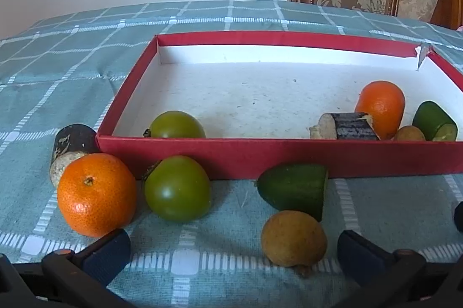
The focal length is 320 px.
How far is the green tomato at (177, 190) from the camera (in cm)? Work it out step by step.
Real size ≈ 3.2 cm
Endpoints: (177, 155), (177, 221)
Apparent size = 221 - 155 = 66 px
Depth = focal length * real size / apparent size = 320 * 3.2 / 66 = 15.5 cm
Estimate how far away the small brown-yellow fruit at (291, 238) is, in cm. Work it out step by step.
Real size ≈ 2.8 cm
Endpoints: (260, 239), (325, 237)
Apparent size = sqrt((325 - 260)^2 + (239 - 237)^2) = 65 px
Depth = focal length * real size / apparent size = 320 * 2.8 / 65 = 13.8 cm
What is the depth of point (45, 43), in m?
0.41
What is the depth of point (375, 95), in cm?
19.1
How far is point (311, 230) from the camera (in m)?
0.13
